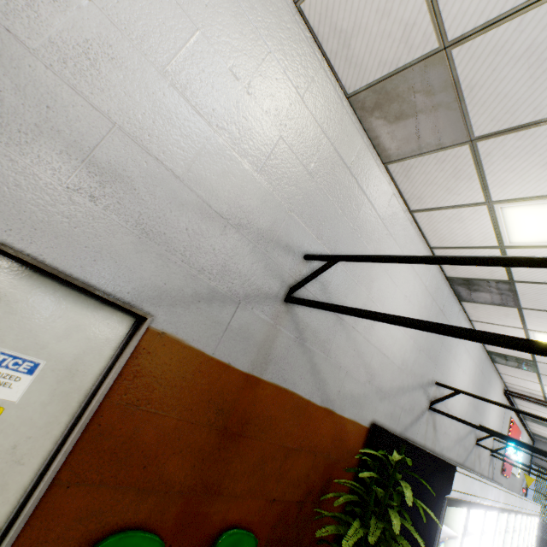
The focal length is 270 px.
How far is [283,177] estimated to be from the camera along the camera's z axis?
2311mm

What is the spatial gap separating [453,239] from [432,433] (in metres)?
3.50

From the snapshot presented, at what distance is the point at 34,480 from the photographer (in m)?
1.43

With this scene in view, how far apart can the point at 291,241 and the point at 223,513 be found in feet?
7.33

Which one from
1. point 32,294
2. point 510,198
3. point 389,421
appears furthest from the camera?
point 389,421

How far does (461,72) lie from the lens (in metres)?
2.18

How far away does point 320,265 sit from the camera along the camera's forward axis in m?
2.68

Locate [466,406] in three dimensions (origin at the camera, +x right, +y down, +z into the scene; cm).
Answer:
(428, 295, 607)

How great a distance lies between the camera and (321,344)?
2.77 m

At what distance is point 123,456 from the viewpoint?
1.65m

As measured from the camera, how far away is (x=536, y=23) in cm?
178

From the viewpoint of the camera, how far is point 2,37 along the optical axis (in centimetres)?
122

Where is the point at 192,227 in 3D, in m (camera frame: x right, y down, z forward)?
(-0.54, -0.31, 1.83)

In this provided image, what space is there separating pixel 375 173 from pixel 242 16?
1996mm

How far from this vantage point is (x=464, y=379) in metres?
5.88

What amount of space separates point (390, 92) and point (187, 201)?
2.18 meters

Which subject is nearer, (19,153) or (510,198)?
(19,153)

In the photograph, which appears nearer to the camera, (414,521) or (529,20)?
(529,20)

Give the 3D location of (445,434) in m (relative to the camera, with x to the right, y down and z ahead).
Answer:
(3.35, 3.13, 5.32)

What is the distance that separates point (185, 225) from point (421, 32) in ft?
7.51

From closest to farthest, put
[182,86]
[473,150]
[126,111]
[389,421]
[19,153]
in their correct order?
[19,153] < [126,111] < [182,86] < [473,150] < [389,421]

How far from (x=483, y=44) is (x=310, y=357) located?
2.82 metres

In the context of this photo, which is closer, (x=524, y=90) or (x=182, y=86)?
(x=182, y=86)
